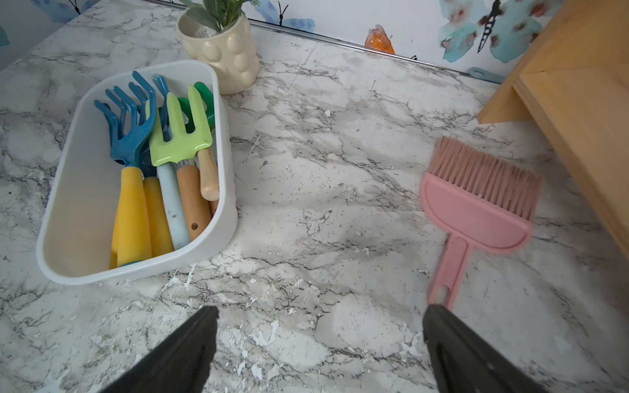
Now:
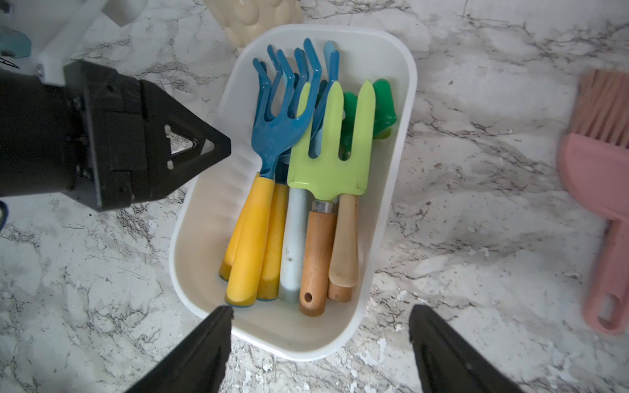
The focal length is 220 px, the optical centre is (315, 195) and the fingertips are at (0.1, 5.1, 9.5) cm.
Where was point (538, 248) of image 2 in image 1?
[403, 250]
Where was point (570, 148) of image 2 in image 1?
[424, 182]
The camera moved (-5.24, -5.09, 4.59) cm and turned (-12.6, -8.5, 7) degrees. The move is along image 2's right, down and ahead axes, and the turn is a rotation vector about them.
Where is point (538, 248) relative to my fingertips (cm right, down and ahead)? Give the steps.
Same point in image 1: (403, 250)
Lens distortion: small
Corrected for the turn = (403, 250) rotated by (12.6, 8.5, -7) degrees = (444, 189)
Shift in x = 444 − 538 = -94 px
Pixels from centre = 444 − 315 = 129 px
Depth = (focal length × move right − pixels from centre × move ahead) / shift = (220 × (-5.24) − 129 × 4.59) / (-94) = (-1152.8 − 592.11) / (-94) = -1744.91 / (-94) = 18.6 cm
Right of the camera ≈ 18.9 cm
Down from the camera ≈ 4.2 cm
Offset = (right, down, depth) − fingertips = (18.9, 4.2, 18.6) − (0.1, 5.1, 9.5) = (18.8, -0.9, 9.1) cm
Between the fingers? no
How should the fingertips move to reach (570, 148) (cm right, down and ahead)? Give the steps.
Same point in image 1: (424, 182)
Lens distortion: small
Corrected for the turn = (424, 182) rotated by (12.6, 8.5, -7) degrees = (469, 111)
Shift in x = 469 − 570 = -101 px
Pixels from centre = 469 − 315 = 154 px
Depth = (focal length × move right − pixels from centre × move ahead) / shift = (220 × (-5.24) − 154 × 4.59) / (-101) = (-1152.8 − 706.86) / (-101) = -1859.66 / (-101) = 18.4 cm
Right of the camera ≈ 21.3 cm
Down from the camera ≈ -3.6 cm
Offset = (right, down, depth) − fingertips = (21.3, -3.6, 18.4) − (0.1, 5.1, 9.5) = (21.2, -8.7, 8.9) cm
Between the fingers? no
